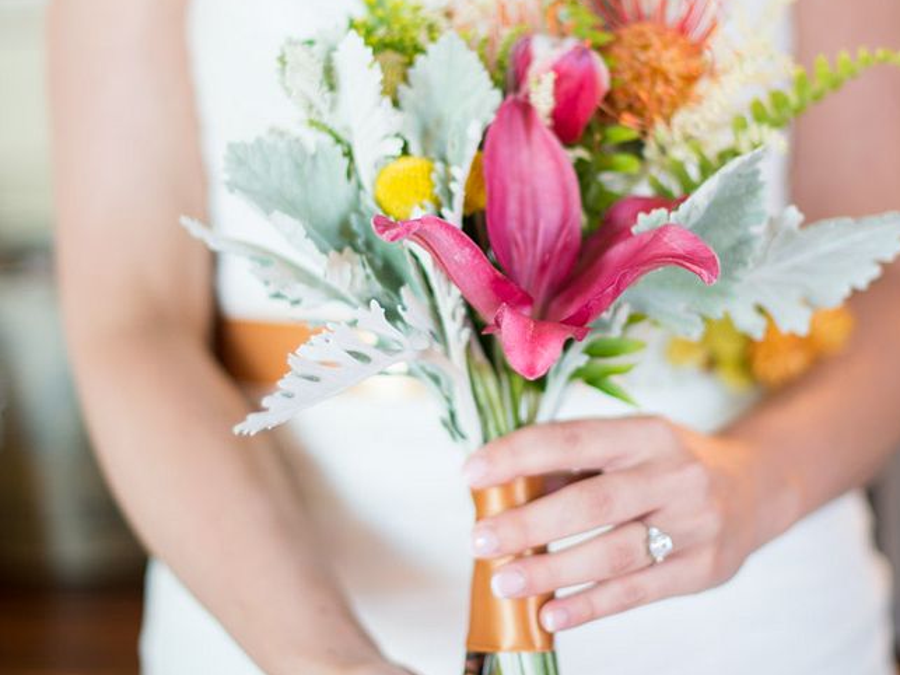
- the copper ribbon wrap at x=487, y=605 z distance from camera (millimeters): 1017
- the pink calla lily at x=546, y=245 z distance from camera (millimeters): 955
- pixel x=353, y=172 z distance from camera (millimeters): 980
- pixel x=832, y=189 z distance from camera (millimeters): 1373
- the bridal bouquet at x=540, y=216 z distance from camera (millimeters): 946
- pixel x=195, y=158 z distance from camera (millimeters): 1306
